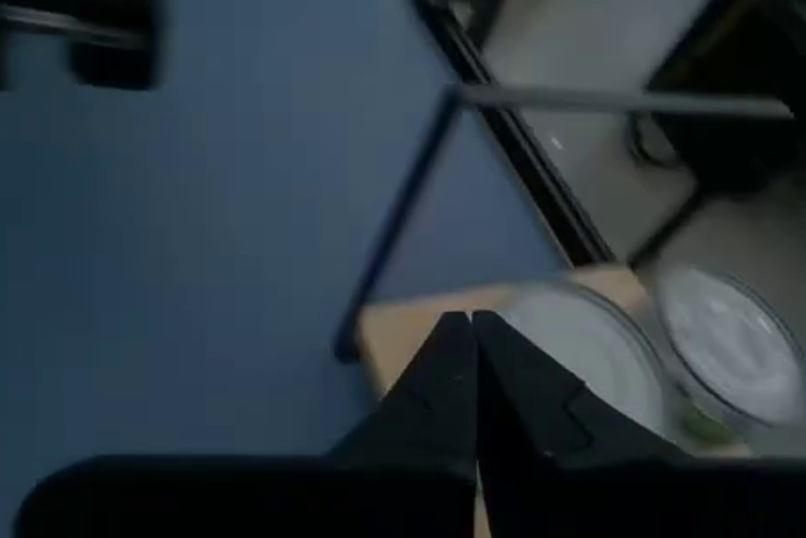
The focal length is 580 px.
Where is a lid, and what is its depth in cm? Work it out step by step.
Position in the image: (566, 319)
Endpoints: (528, 286), (662, 398)
Size in pixels = √((662 - 528)² + (398 - 286)²) = 175 px
Physical size ≈ 7.2 cm
Distance = focal length × physical size / size in pixels = 580 × 7.2 / 175 = 23.9 cm
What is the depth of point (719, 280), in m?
0.295
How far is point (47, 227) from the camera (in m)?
0.309
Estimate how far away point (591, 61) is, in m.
2.585
